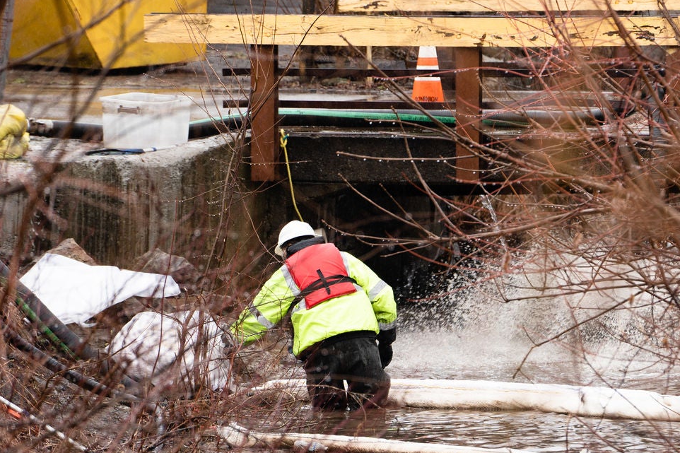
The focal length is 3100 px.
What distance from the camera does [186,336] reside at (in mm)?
10477

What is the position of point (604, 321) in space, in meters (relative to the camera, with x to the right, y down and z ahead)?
(1.74, 0.62, 20.37)

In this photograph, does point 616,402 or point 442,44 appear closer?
point 616,402

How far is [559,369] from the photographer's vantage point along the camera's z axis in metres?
19.3

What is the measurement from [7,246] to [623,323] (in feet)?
23.9

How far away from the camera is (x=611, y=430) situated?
612 inches

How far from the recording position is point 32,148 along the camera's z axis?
65.0 feet

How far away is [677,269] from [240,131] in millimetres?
2260

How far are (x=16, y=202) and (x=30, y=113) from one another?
10790 mm

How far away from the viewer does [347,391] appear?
561 inches

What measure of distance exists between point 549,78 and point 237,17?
94.2 inches

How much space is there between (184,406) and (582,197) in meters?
5.74

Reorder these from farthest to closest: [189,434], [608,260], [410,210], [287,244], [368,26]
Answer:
[410,210]
[368,26]
[287,244]
[608,260]
[189,434]

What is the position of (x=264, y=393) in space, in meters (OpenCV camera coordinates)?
(-0.33, 0.72, 13.28)

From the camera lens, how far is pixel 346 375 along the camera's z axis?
16.7m

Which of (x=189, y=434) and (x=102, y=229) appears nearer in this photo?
(x=189, y=434)

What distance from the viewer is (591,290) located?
41.9 feet

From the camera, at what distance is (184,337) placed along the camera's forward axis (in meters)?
9.80

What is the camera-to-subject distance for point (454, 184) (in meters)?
24.1

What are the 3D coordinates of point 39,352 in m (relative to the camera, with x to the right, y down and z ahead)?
(-1.05, 0.44, 10.88)

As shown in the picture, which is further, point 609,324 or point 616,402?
point 609,324

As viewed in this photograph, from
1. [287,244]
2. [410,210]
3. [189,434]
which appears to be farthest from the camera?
[410,210]

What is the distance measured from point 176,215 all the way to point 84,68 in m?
7.48
